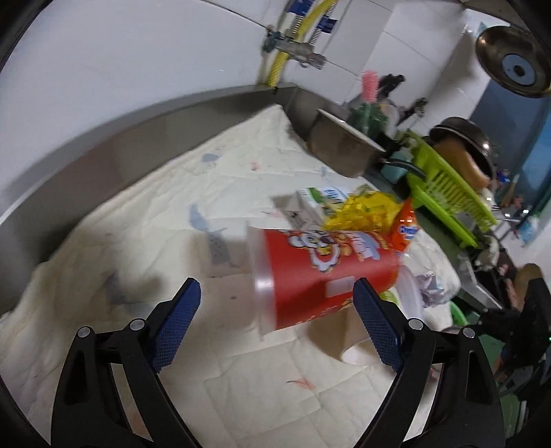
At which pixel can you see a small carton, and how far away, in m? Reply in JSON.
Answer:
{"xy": [303, 207], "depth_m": 0.258}

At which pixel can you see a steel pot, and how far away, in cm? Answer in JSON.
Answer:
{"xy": [341, 145], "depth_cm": 40.9}

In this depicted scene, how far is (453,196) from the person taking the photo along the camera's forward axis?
0.466 metres

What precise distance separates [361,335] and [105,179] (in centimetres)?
23.2

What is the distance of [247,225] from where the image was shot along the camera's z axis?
0.248 m

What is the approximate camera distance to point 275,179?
33.7 centimetres

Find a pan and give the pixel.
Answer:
[471, 131]

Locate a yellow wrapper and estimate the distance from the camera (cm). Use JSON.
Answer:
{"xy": [365, 207], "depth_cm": 20.9}

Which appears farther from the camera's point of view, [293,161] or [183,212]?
[293,161]

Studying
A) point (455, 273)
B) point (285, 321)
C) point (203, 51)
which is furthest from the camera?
point (455, 273)

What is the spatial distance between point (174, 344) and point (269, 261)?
7.2 centimetres

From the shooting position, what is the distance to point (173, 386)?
4.27 inches

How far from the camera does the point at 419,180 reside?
1.648ft

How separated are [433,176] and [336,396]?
577 mm

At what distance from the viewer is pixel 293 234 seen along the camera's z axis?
145 mm

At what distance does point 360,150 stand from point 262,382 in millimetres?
434

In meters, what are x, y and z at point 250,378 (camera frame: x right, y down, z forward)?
(-0.021, 0.126, 0.137)

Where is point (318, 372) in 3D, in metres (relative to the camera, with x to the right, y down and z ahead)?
(0.038, 0.138, 0.157)

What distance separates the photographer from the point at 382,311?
7.7cm

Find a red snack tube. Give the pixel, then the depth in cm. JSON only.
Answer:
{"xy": [324, 279], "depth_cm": 12.9}

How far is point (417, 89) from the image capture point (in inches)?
21.56

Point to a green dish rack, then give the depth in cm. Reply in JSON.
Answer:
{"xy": [448, 193], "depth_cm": 47.1}

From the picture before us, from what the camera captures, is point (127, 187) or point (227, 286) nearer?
point (127, 187)
